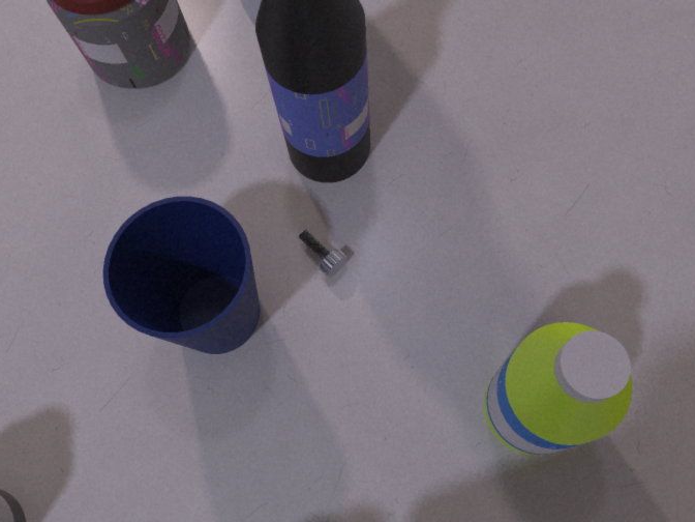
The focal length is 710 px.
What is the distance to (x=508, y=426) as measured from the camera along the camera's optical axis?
15.40 inches

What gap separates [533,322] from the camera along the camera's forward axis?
1.522 feet

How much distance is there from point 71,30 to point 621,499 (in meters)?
0.462

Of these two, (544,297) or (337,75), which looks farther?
(544,297)

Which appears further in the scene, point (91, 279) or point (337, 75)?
point (91, 279)

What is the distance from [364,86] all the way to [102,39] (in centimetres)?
18.8

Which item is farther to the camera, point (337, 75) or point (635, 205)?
point (635, 205)

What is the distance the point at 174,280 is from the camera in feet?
1.500

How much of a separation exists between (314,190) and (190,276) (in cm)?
10.6

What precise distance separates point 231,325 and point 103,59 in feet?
0.755

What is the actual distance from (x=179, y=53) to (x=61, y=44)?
0.104 metres

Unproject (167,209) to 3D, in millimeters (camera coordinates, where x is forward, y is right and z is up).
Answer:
(399, -102, 29)

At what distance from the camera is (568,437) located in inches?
13.40

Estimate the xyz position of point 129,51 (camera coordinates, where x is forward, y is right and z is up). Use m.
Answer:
(0.490, -0.151, 0.145)

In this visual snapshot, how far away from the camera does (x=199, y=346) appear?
414 mm

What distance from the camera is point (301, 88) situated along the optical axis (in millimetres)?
391

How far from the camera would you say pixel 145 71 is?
20.28 inches

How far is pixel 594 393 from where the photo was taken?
0.307 meters

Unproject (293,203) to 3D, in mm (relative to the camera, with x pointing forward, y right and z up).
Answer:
(500, -38, 41)

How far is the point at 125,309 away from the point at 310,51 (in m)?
0.169

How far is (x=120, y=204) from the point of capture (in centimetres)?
50.7
